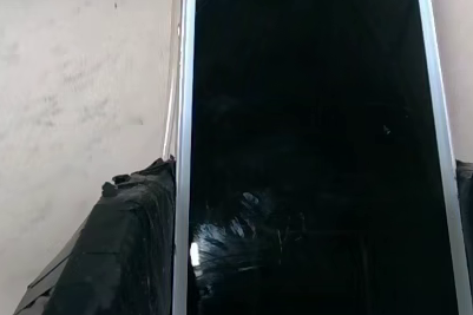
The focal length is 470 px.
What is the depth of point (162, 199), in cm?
8.3
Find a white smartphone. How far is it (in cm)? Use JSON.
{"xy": [322, 291], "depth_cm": 8.6}
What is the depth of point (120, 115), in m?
0.113
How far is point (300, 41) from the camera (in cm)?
10.2
